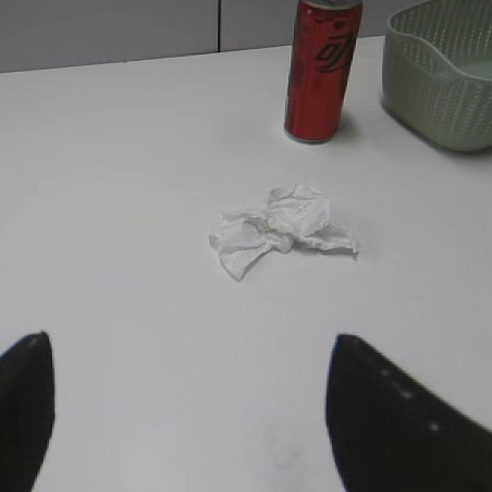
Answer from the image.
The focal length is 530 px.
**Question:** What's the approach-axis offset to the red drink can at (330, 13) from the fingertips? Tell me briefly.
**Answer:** Something like 0.383 m.

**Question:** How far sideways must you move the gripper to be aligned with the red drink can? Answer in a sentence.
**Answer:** It's 0.121 m right.

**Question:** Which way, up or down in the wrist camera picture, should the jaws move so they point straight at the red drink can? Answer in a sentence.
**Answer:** The gripper should go up.

